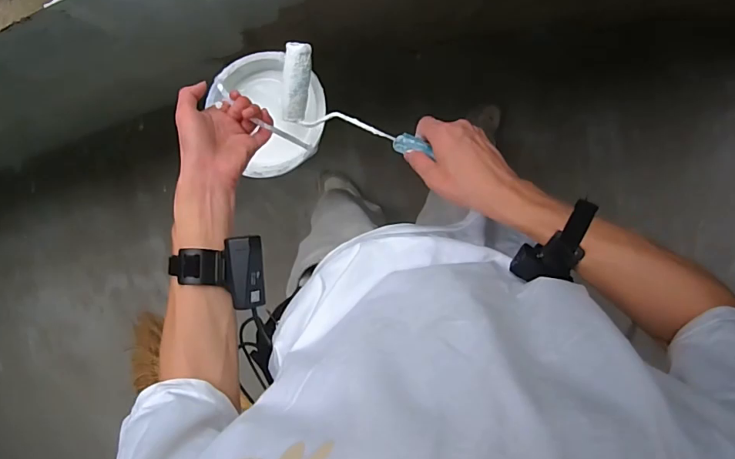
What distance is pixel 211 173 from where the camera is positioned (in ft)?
1.565

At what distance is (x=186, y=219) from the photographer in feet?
1.523

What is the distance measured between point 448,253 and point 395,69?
98.1 centimetres

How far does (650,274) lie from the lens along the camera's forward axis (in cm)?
37.9

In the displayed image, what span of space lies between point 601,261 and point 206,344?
0.388 m

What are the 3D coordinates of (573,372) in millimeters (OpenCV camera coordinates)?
(126, 91, 265)

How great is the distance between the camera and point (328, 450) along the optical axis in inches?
9.62

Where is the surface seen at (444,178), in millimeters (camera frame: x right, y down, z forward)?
(79, -52, 481)

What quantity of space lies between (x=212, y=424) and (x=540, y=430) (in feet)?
0.930

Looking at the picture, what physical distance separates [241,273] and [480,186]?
0.248 metres

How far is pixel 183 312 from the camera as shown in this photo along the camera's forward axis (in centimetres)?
44.3

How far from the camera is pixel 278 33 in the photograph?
2.895ft

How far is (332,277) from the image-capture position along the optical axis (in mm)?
506

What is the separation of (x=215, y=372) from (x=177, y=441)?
103 mm

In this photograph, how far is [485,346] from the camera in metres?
0.307

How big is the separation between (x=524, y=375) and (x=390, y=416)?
0.084 meters

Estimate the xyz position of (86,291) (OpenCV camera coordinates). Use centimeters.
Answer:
(-111.6, 26.5, 163.2)

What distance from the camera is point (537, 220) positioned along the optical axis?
43.7 cm
